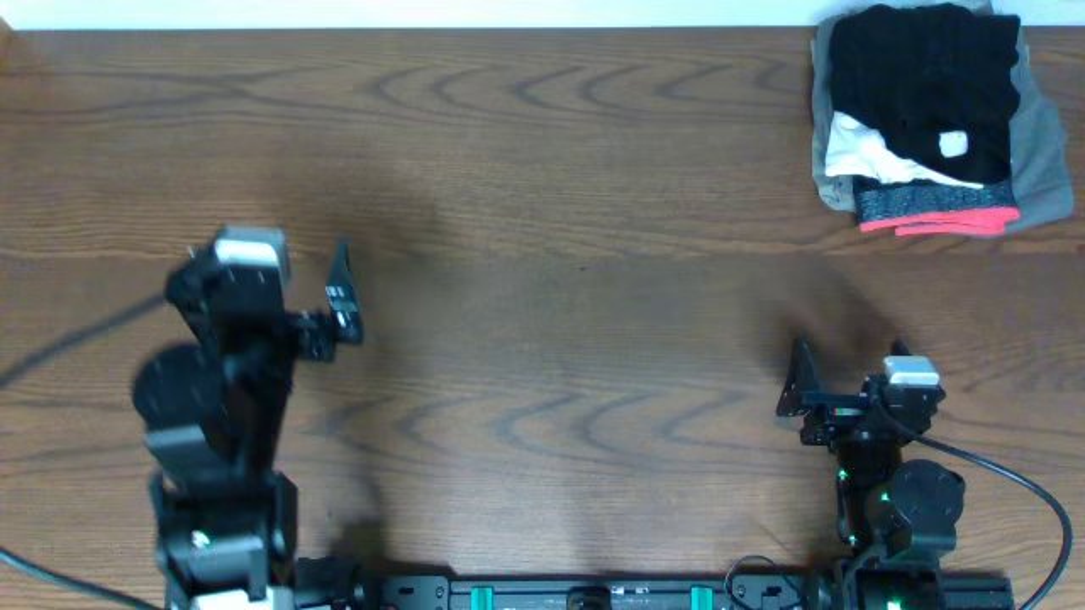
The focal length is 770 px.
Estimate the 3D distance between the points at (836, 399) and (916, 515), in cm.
13.8
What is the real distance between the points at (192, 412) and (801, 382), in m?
0.513
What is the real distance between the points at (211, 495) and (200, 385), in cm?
10.4
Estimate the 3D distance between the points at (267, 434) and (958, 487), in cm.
52.4
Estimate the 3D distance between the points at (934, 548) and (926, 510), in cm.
2.7
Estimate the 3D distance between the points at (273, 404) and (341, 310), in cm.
9.0
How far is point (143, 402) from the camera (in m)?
0.471
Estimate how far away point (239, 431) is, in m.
0.510
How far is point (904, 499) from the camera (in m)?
0.597
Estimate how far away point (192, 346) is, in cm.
48.9
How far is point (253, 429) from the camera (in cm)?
54.3
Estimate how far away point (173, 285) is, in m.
0.580
